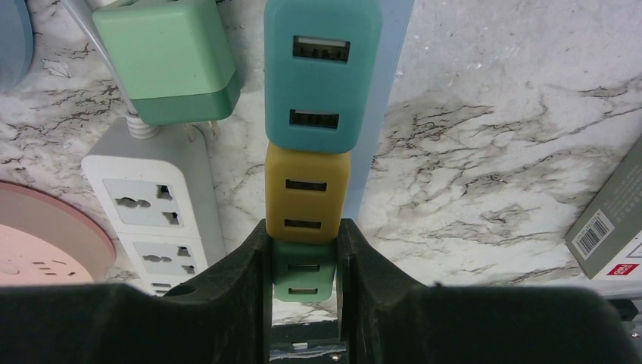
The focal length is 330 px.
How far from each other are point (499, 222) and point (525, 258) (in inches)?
2.09

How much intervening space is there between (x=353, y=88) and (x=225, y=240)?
0.19m

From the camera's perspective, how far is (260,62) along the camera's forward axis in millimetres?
148

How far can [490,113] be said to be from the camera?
0.538 feet

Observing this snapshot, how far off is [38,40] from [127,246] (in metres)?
0.11

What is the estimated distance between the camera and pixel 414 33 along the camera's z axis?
0.14 m

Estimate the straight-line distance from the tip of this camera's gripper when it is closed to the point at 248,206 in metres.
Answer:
0.08

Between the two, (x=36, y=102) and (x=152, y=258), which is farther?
(x=152, y=258)

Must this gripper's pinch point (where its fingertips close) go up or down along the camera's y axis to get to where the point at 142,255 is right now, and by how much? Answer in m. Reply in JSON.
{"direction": "down", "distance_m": 0.025}

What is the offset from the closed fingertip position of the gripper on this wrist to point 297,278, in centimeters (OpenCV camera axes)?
(-0.3, 1.9, -1.9)

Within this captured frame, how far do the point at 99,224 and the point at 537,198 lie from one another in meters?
0.29

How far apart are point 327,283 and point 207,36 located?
105 millimetres

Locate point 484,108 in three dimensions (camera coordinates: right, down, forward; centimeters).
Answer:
(8.0, -3.8, 16.3)

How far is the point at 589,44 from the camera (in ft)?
0.46

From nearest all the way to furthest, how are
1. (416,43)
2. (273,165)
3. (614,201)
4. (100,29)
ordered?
(273,165)
(100,29)
(416,43)
(614,201)

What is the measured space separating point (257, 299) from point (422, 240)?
0.17m

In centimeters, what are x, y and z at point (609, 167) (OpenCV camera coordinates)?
(16.5, -0.9, 18.7)

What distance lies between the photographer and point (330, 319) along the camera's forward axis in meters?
0.32

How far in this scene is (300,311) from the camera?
307mm

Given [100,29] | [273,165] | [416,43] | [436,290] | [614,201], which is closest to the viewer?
[436,290]

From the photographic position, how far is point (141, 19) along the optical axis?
4.41 inches

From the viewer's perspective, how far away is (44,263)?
0.21 metres

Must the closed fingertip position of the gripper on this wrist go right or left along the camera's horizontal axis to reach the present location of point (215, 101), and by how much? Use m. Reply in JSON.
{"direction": "left", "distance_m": 0.037}

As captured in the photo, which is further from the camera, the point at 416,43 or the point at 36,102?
the point at 36,102

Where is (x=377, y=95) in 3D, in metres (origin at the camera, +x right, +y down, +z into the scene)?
(0.021, -0.034, 0.127)

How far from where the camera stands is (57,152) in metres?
0.18

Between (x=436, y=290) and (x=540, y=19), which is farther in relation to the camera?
(x=540, y=19)
